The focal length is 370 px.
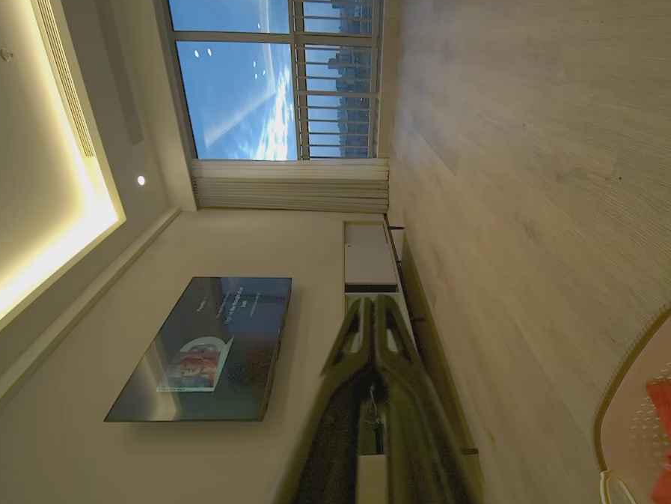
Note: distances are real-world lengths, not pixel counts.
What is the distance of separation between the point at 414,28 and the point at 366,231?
149.6cm

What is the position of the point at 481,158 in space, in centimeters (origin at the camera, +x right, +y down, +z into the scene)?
(54.2, -34.6, 133.5)

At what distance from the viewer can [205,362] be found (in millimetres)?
2114

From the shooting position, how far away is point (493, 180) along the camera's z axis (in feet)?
3.994

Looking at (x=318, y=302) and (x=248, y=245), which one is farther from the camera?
(x=248, y=245)

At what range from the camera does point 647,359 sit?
0.418 meters

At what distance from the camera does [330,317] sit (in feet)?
8.259

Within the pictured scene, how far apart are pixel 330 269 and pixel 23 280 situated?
2.198 m

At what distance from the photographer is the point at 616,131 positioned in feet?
2.095

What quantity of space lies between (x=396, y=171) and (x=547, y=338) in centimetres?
271.6

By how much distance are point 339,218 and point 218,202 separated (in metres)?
1.344

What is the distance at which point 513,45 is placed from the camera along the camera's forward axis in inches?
41.60

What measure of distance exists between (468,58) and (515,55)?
0.458m

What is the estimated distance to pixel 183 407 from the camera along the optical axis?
186.2 cm

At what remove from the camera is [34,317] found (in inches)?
104.23

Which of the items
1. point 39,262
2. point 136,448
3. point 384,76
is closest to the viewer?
point 136,448

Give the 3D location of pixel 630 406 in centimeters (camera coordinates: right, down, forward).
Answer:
(39.2, 20.6, 45.7)

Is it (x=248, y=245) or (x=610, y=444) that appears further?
(x=248, y=245)

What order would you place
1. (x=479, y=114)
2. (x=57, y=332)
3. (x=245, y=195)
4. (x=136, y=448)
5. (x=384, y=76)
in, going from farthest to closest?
(x=245, y=195) > (x=384, y=76) > (x=57, y=332) > (x=136, y=448) > (x=479, y=114)

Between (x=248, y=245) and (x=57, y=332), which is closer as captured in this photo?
(x=57, y=332)

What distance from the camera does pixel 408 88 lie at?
284.5 cm

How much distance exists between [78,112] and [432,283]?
3.137 metres

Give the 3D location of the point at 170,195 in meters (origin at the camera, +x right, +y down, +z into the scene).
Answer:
(-1.757, -0.609, 4.175)
